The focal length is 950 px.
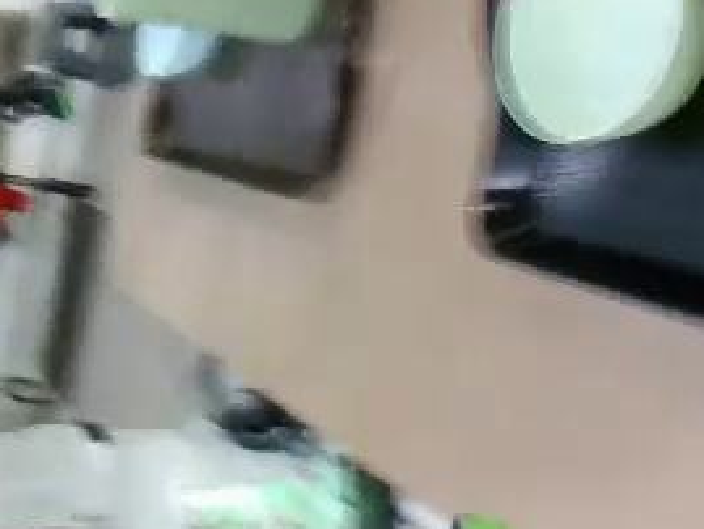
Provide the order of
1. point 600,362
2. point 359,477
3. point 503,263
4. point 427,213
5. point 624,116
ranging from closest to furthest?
point 624,116 < point 600,362 < point 503,263 < point 427,213 < point 359,477

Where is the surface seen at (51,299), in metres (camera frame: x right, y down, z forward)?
(-1.428, 0.168, 4.355)

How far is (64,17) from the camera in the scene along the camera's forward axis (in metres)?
3.86

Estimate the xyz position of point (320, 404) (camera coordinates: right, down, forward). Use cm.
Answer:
(-2.1, 10.0, 67.8)

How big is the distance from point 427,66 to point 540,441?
0.844 feet

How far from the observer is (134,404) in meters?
3.24

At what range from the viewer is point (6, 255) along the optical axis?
4238 millimetres

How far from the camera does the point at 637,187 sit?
453 mm

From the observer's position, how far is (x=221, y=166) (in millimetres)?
832

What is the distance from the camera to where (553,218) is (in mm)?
502

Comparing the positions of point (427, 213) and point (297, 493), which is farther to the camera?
point (297, 493)

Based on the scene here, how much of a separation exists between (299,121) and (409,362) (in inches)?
9.56

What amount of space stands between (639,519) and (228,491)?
61.2cm

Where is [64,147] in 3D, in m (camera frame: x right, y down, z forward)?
(-1.322, -0.548, 4.227)

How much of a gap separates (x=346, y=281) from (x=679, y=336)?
29.3 centimetres

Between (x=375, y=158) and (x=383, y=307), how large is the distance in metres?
0.11

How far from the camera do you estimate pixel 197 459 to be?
974 millimetres

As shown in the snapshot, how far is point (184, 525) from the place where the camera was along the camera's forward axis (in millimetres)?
952

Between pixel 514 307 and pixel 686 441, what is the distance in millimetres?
141

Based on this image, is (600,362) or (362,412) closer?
(600,362)

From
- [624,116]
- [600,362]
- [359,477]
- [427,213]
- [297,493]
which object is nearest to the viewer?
[624,116]

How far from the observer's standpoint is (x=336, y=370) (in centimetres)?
66.6

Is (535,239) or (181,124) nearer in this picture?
(535,239)
